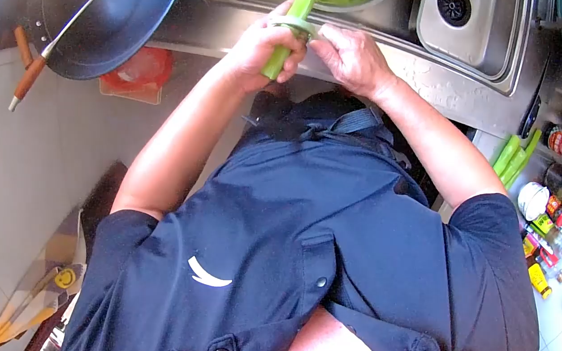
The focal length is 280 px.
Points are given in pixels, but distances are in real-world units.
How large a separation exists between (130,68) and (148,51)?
6.5 cm

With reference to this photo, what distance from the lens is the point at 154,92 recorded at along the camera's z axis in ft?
2.209

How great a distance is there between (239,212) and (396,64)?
421mm

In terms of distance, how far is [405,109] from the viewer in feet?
1.126

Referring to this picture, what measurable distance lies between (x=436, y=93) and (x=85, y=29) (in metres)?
0.702

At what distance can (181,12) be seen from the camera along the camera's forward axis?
43.5 cm

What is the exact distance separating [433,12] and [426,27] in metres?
0.049

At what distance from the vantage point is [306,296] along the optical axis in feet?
0.628

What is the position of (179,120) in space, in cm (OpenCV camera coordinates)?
(-12.8, -6.8, 32.6)

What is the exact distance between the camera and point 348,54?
1.086 ft

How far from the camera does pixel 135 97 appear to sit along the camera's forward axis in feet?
2.202

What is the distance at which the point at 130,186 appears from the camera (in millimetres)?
322

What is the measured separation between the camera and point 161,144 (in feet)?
1.063

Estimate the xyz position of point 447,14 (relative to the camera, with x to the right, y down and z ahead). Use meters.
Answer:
(0.434, -0.392, 0.514)

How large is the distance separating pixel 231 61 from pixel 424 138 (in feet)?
0.911

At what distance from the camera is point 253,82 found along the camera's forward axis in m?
0.348

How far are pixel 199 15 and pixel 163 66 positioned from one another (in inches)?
7.84

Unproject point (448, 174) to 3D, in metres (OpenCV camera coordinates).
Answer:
(0.229, 0.006, 0.327)
